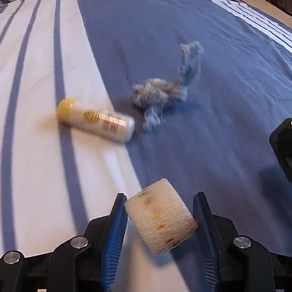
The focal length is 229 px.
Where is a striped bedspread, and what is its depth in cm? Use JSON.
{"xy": [236, 59], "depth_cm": 33.7}
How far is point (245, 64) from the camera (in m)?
0.331
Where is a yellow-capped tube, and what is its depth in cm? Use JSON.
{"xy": [96, 122], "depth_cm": 17.5}
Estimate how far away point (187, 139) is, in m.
0.197
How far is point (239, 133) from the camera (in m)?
0.212
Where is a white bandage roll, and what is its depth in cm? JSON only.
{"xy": [160, 221], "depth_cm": 9.8}
